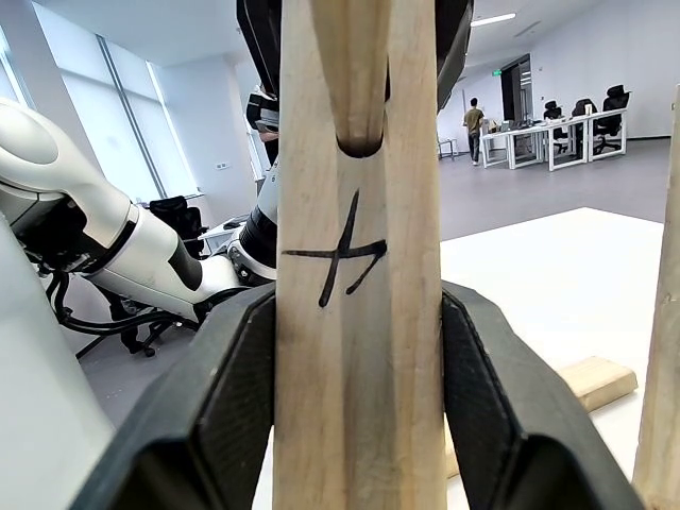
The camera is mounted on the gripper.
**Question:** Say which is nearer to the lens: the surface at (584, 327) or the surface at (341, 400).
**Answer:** the surface at (341, 400)

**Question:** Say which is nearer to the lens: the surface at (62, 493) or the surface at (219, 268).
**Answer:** the surface at (62, 493)

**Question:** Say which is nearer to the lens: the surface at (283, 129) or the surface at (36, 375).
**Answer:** the surface at (283, 129)

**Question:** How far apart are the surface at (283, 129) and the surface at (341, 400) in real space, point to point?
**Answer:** 7.4 centimeters

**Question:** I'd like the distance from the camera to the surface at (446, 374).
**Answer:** 7.9 centimeters

